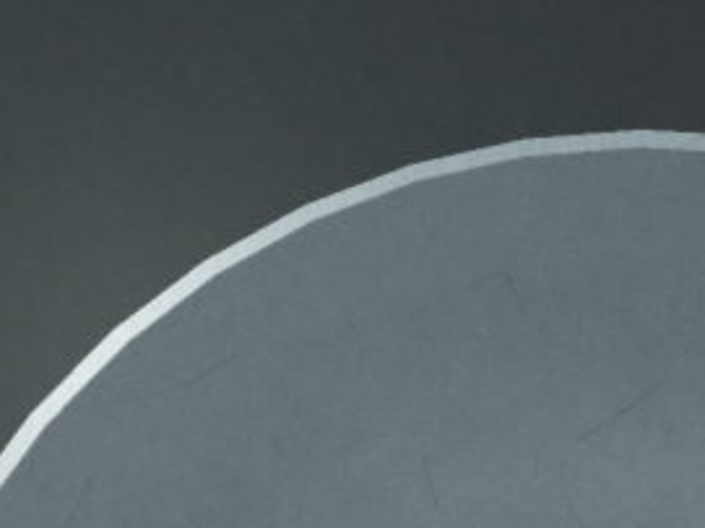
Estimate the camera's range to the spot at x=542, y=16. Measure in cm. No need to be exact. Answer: 29 cm
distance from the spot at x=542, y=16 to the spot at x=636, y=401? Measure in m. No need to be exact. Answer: 0.12 m
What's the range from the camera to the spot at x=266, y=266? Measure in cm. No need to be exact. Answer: 19 cm
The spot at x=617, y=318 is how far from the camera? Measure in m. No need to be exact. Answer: 0.20 m
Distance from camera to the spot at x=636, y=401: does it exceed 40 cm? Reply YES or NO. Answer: NO
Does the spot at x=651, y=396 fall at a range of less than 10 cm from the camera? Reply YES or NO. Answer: NO
